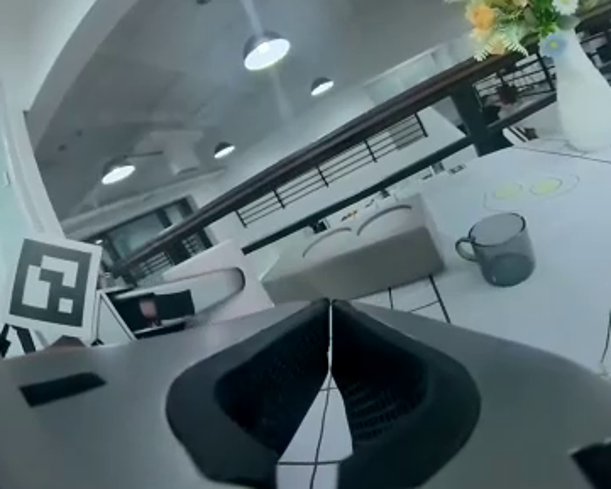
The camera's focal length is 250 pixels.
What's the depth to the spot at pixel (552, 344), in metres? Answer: Around 0.134 m.
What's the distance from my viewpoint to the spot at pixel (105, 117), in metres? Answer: 3.163 m, roughly.
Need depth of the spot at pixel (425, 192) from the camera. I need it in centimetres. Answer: I'd estimate 52.0 cm.
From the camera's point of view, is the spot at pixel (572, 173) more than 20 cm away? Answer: Yes.
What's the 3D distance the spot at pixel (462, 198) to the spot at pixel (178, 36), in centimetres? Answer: They're about 369.7 cm apart.
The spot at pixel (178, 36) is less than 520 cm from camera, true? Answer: Yes.
